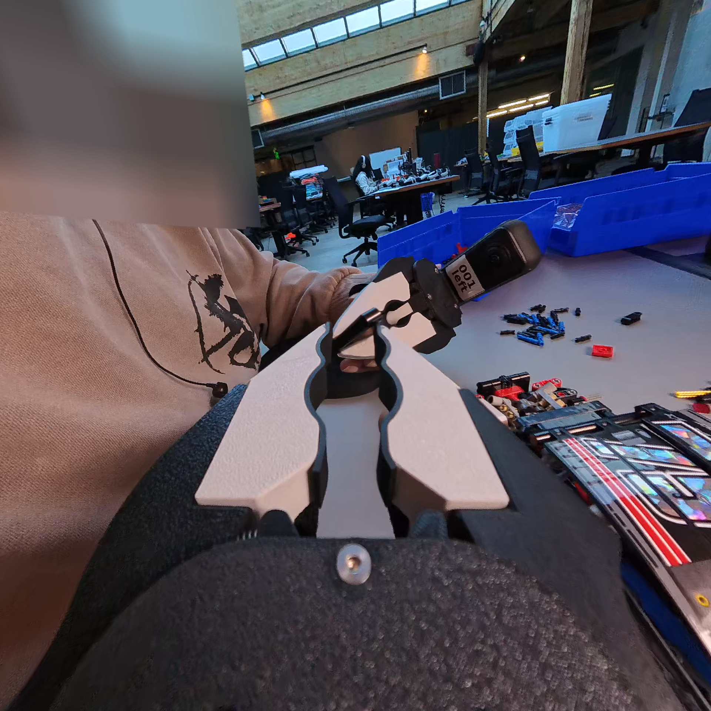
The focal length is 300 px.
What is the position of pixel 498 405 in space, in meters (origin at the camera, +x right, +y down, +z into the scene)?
(0.108, 0.038, 0.225)

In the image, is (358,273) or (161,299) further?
(358,273)

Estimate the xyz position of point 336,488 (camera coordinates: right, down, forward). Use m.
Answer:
(-0.014, 0.103, 0.231)

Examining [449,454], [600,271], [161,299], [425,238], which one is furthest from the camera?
[425,238]

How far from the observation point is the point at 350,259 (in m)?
3.895

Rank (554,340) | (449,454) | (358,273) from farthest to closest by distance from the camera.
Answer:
(358,273)
(554,340)
(449,454)

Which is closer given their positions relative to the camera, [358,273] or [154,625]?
[154,625]

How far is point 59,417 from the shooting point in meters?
0.156

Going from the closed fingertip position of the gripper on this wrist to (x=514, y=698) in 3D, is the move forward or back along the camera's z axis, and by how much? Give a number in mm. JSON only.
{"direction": "back", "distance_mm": 115}

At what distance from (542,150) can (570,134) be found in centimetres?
34.5

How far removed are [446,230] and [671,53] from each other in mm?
6695

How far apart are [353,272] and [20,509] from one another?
376 mm

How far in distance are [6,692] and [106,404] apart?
4.99 inches

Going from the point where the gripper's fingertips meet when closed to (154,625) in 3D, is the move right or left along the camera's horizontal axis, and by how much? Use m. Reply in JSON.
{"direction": "left", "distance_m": 0.029}

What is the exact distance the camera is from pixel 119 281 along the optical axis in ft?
0.699

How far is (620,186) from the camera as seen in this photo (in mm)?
658

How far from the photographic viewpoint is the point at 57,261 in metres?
0.177

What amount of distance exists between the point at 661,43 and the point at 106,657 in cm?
766.5

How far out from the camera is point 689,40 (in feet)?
12.613

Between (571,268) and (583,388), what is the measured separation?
34.8cm

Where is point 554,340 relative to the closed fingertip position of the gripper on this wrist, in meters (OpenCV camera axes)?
(0.228, -0.003, 0.189)

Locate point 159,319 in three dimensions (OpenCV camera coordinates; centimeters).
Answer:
(-15.5, -2.8, 23.5)

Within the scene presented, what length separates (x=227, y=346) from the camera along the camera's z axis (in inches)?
11.91

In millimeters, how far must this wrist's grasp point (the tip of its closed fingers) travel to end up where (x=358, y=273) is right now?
290

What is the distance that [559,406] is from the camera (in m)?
0.209

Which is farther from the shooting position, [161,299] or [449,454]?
[161,299]

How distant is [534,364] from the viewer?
0.311m
